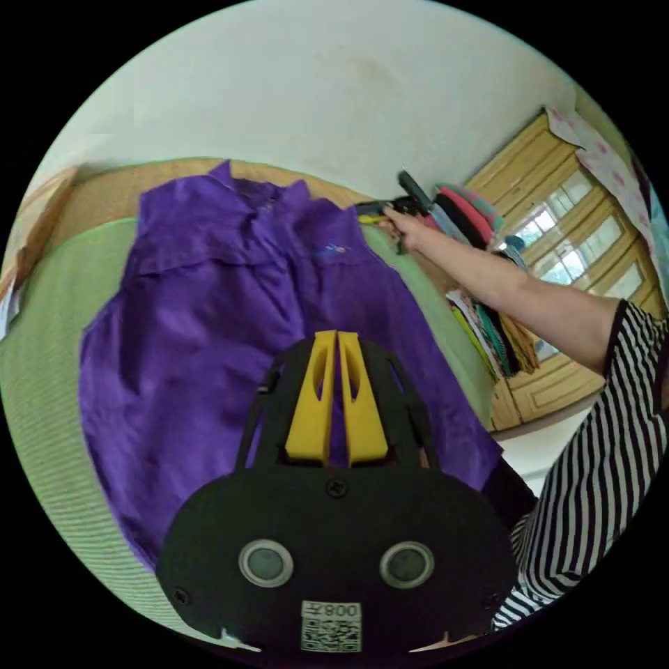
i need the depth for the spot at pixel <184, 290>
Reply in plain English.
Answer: It's about 189 mm away.
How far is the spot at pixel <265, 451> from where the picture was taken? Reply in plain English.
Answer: 61 mm, roughly.
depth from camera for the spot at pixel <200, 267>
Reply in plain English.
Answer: Close to 211 mm.
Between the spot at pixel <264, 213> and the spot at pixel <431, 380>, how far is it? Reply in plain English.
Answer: Best guess: 435 mm.
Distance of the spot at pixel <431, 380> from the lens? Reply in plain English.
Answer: The spot at pixel <431, 380> sits about 348 mm away.
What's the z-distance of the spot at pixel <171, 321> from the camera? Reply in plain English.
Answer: 171 mm.
